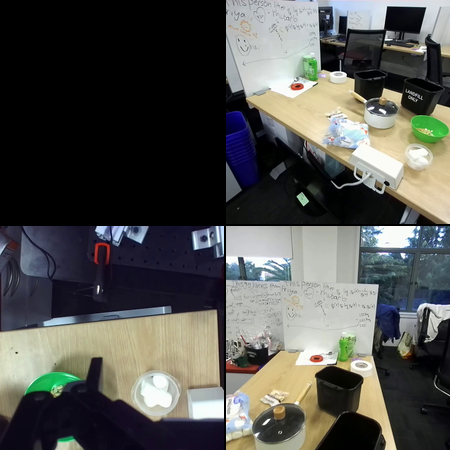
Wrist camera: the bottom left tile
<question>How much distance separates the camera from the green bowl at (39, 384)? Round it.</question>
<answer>21 inches</answer>
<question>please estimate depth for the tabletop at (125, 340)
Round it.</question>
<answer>21 inches</answer>
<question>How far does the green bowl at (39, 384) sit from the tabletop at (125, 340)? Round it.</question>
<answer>8 inches</answer>
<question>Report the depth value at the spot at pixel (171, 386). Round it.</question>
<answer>19 inches</answer>
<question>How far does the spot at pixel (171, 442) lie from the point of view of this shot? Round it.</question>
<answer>3 inches</answer>
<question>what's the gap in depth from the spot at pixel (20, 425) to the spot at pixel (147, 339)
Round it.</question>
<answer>17 inches</answer>
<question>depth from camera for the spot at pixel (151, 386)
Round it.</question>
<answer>19 inches</answer>
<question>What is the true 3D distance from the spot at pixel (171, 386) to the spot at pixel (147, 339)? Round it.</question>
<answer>5 inches</answer>
